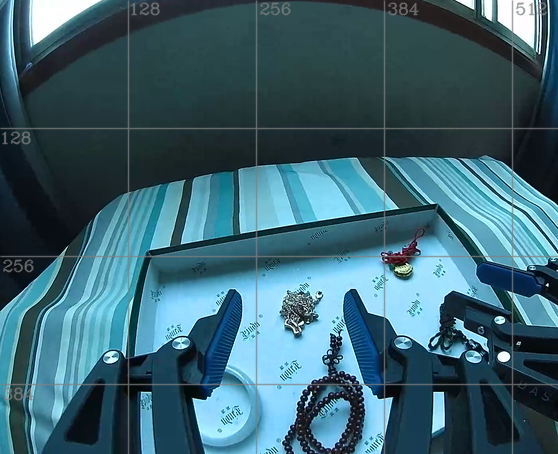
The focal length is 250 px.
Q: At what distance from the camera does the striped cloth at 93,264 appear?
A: 0.287 meters.
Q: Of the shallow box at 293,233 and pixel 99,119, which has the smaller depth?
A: The shallow box at 293,233.
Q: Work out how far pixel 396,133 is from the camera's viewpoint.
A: 0.659 meters.
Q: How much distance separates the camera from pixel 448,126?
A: 0.649 meters.
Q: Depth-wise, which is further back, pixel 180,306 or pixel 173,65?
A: Pixel 173,65.
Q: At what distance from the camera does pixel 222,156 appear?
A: 0.633 meters.
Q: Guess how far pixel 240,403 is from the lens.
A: 0.151 meters.
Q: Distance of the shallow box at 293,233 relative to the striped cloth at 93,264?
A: 0.299 meters.
